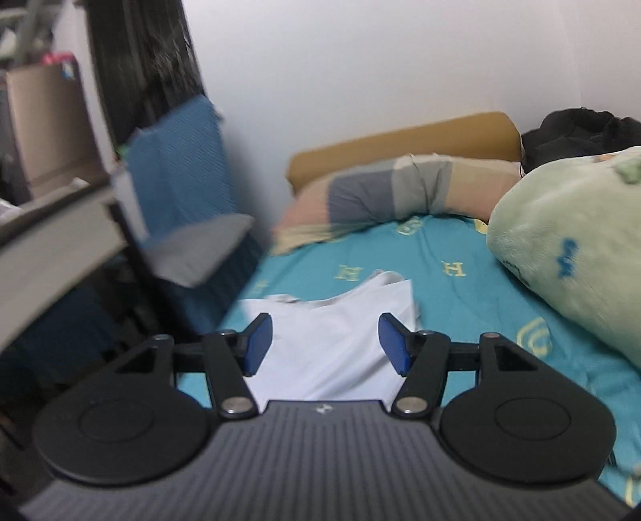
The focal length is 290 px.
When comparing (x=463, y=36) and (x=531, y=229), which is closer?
(x=531, y=229)

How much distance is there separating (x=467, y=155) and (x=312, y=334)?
0.780m

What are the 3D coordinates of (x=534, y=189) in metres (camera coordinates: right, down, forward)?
(0.289, -0.077, 0.331)

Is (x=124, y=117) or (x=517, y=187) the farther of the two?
(x=124, y=117)

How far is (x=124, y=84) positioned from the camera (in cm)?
126.8

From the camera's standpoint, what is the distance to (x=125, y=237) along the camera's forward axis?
2.208ft

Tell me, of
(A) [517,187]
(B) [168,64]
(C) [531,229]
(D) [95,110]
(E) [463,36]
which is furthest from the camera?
(D) [95,110]

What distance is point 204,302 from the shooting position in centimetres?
88.0

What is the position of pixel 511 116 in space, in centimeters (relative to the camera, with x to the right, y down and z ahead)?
(68.2, -47.3, 85.5)

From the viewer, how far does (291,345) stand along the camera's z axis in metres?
0.388

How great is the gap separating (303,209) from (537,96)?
3.143 ft

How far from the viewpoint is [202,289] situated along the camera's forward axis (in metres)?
0.874

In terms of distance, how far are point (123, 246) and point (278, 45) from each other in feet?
2.948

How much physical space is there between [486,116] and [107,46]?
2131mm

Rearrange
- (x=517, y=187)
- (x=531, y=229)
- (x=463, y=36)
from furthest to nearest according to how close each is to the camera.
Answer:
(x=463, y=36) → (x=517, y=187) → (x=531, y=229)

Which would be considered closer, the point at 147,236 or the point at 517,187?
the point at 517,187

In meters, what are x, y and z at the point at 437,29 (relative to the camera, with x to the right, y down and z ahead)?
(0.397, -0.759, 0.786)

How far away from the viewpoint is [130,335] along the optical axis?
1.239 metres

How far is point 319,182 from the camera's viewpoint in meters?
0.800

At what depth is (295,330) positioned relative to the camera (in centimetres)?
41.9

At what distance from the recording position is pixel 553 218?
28.4 cm

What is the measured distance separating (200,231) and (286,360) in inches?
30.76

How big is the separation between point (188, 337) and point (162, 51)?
1.414m
